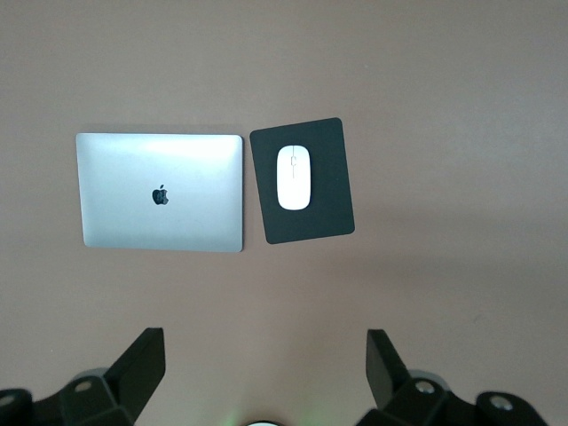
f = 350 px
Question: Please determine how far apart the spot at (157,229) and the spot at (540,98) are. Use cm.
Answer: 71 centimeters

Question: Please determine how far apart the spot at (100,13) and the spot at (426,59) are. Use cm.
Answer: 57 centimeters

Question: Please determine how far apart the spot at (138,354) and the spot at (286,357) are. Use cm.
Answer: 60 centimeters

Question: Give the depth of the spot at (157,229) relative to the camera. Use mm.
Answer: 640 millimeters

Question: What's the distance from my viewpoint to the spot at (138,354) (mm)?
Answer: 125 millimeters

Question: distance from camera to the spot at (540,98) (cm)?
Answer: 58 centimeters

